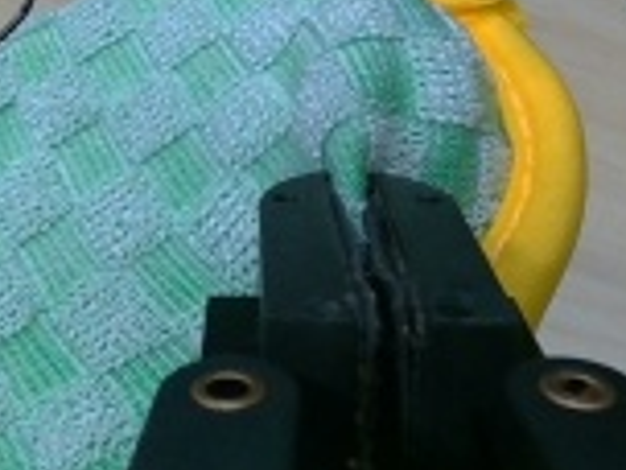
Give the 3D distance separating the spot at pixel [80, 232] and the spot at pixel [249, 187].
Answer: 2.5 cm
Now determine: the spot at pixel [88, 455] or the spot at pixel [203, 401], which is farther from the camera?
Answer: the spot at pixel [88, 455]
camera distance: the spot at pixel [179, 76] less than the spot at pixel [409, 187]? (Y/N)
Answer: N
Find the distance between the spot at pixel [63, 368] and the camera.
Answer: 11.1 cm
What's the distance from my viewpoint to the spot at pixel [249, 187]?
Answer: 11.7 cm
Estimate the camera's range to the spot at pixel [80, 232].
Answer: 12.2 cm
